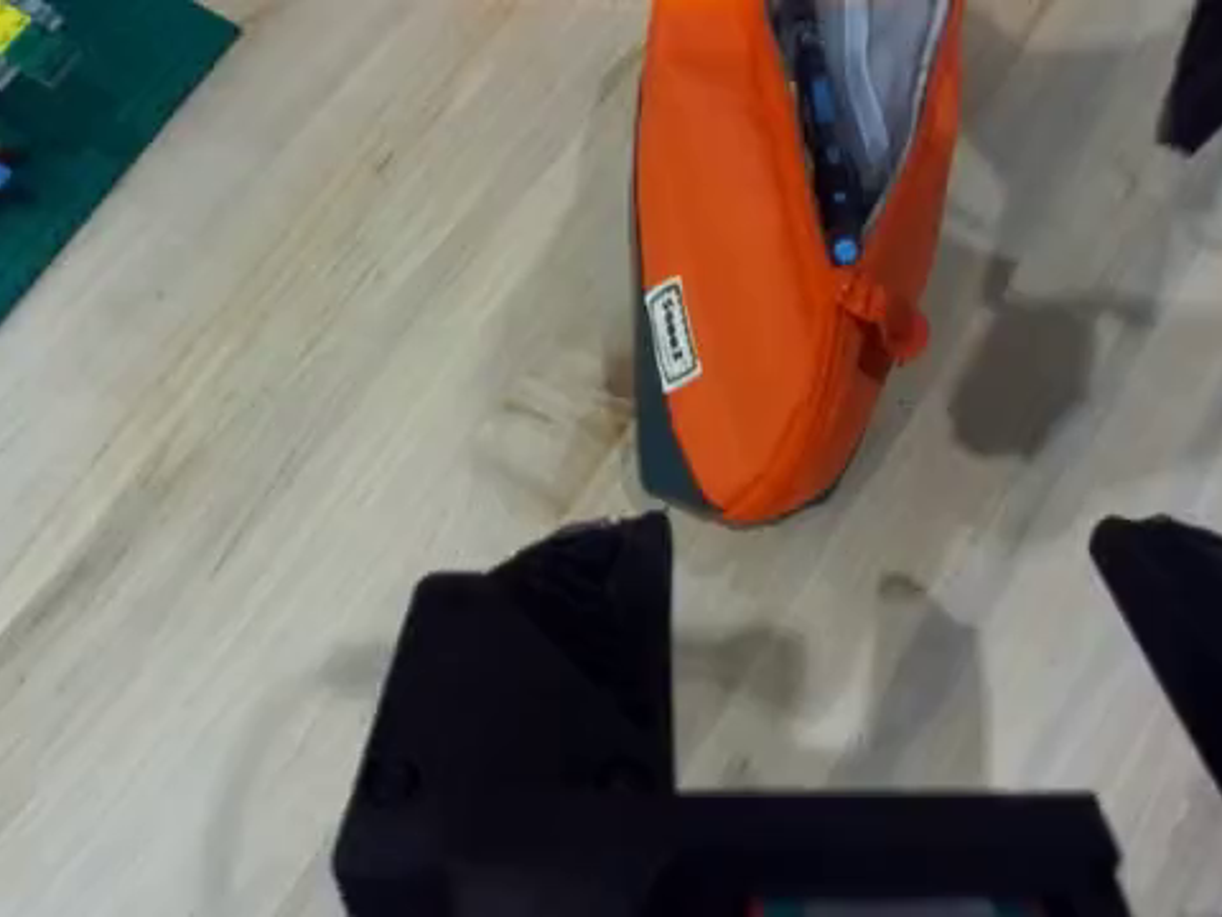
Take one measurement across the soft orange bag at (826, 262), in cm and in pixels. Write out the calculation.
Physical size ≈ 10.4 cm
Endpoints: (637, 253), (930, 267)
Apparent size = sqrt((930 - 637)^2 + (267 - 253)^2) = 293 px
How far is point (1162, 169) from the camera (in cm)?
41.7
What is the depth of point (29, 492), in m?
0.34
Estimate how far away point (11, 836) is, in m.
0.31
